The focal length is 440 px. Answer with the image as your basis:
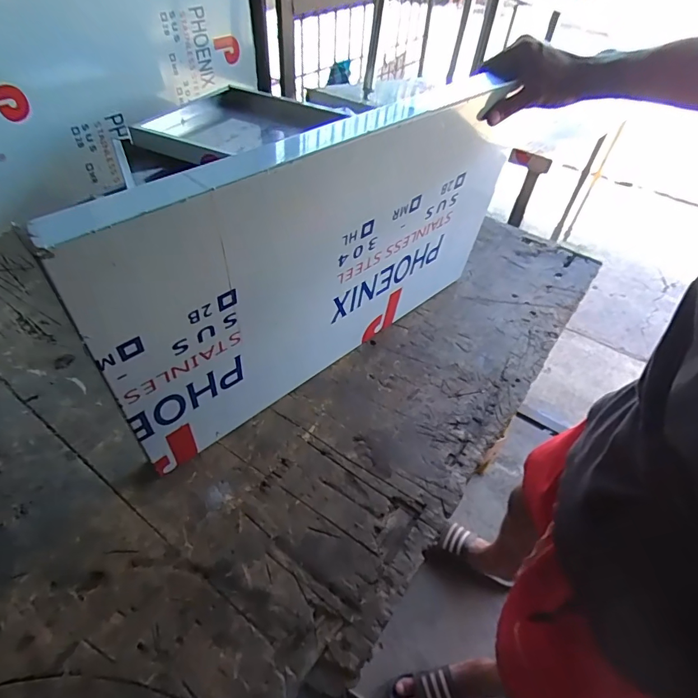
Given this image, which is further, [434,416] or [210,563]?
[434,416]

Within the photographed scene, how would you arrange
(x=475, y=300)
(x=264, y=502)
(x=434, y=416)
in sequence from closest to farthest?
(x=264, y=502) → (x=434, y=416) → (x=475, y=300)

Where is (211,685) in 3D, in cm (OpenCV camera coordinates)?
(-11.8, 28.8, 37.6)

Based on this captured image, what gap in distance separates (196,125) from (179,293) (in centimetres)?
92.1

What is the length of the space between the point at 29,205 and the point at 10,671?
0.96 meters

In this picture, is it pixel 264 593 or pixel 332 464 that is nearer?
pixel 264 593

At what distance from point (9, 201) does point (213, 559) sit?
963 mm

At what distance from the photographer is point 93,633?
0.40 meters

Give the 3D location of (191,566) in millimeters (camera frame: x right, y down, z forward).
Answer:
(-158, 219, 441)

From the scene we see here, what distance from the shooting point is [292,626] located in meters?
0.41

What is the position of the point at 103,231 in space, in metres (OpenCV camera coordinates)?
(-0.150, -0.072, 0.268)

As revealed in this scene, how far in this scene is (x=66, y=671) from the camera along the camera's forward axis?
1.231 ft

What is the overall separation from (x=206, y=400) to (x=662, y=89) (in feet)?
1.85

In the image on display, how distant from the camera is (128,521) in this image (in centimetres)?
47.2

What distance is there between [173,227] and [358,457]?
347mm

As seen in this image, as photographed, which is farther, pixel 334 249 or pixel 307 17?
pixel 307 17

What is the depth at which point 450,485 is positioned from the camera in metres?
0.51

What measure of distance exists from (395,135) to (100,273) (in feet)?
0.91

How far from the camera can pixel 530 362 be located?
0.65m

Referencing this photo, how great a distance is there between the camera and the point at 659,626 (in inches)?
14.27

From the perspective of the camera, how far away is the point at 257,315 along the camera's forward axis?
0.43 metres

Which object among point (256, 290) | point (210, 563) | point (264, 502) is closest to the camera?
point (256, 290)

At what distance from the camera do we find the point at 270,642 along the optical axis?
0.40m
